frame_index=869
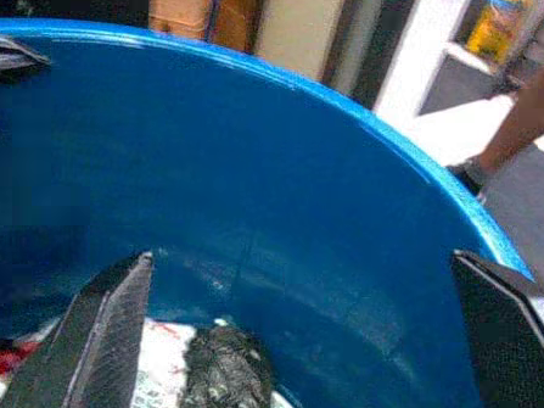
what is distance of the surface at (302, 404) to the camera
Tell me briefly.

I'd estimate 32.5 cm.

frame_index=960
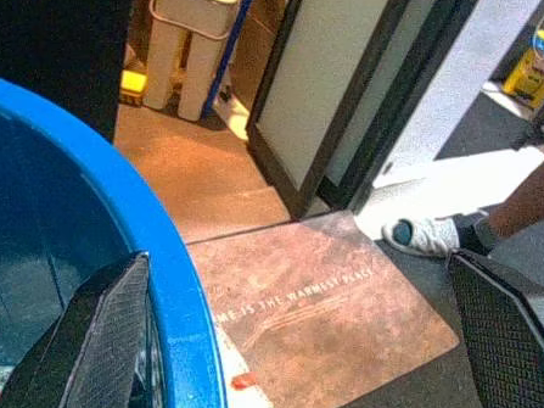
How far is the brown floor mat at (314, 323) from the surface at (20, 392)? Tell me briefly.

Approximately 85.2 cm.

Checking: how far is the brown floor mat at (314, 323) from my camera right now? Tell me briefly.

That's 89.0 cm.

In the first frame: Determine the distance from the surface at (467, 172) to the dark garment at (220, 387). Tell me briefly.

100.6 cm

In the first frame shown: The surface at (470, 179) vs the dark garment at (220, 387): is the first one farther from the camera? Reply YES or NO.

YES

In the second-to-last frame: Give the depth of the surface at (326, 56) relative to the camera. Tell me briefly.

Somewhere near 98.2 cm.

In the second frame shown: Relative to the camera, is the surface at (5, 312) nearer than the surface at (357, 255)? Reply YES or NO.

YES

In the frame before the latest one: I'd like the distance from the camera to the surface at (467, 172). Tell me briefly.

It's 116.9 cm away.

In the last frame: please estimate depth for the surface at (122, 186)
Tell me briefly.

Estimated at 16.0 cm.

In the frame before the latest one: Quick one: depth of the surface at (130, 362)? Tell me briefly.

It's 9.2 cm away.

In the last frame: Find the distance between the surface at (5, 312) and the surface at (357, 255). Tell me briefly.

Around 88.6 cm.

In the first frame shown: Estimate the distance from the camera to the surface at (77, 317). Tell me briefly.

It's about 8.0 cm away.

